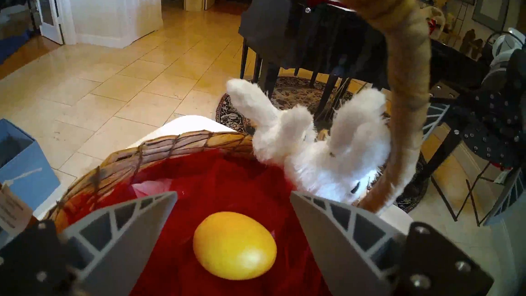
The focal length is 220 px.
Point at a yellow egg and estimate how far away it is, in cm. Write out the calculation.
Pixel: (234, 247)
Opposite edges: (193, 236), (275, 257)
Span in pixels = sqrt((275 - 193)**2 + (257 - 236)**2) = 85 px
Actual span ~ 5.2 cm
Distance from the camera = focal length * actual span / span in pixels = 220 * 5.2 / 85 = 13.5 cm
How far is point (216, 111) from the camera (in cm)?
179.9
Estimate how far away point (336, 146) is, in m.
0.124
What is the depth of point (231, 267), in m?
0.120
